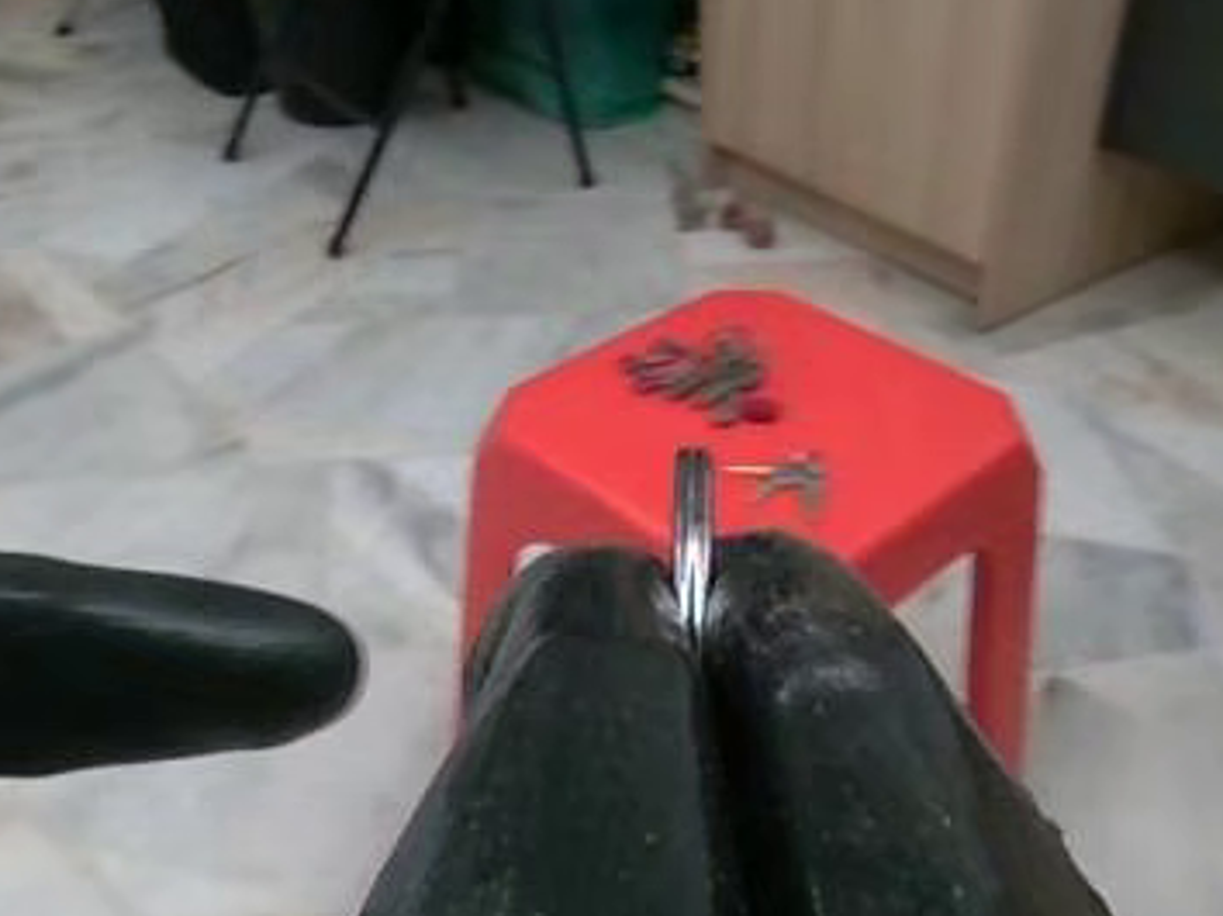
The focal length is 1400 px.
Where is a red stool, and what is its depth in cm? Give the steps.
Position in the image: (927, 454)
Edges: (482, 443), (1033, 561)
Span in the image = sqrt((1033 - 482)^2 + (561 - 443)^2) = 563 px
True span ≈ 36.3 cm
Distance from the camera = focal length * true span / span in the image = 1400 * 36.3 / 563 = 90.3 cm
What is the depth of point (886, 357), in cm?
90.8
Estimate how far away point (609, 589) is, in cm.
7.9
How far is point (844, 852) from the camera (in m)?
0.061
